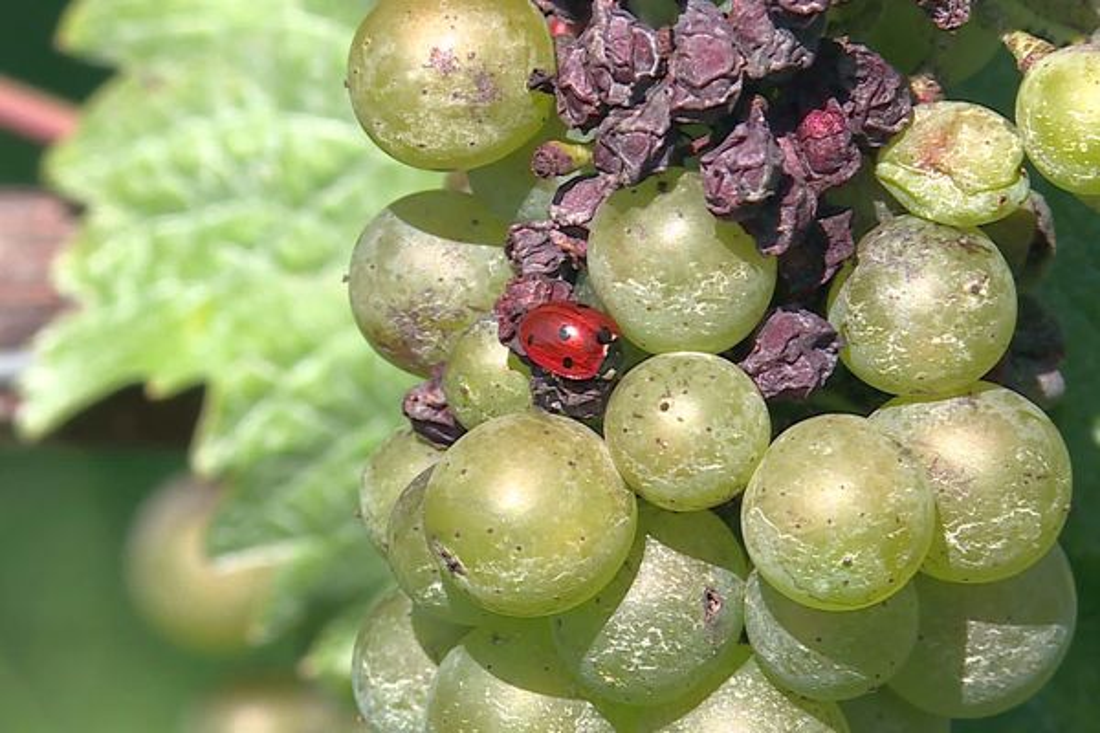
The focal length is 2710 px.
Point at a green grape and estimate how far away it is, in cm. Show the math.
Pixel: (528, 514)
Edges: (431, 479), (629, 550)
Size in pixels = sqrt((629 - 431)**2 + (550 - 479)**2) = 210 px
Real size ~ 1.4 cm
Depth = focal length * real size / size in pixels = 2710 * 1.4 / 210 = 18.1 cm
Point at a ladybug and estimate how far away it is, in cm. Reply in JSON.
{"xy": [569, 339], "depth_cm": 17.6}
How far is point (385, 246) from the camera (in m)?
0.194
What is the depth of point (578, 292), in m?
0.184
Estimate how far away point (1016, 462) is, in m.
0.178
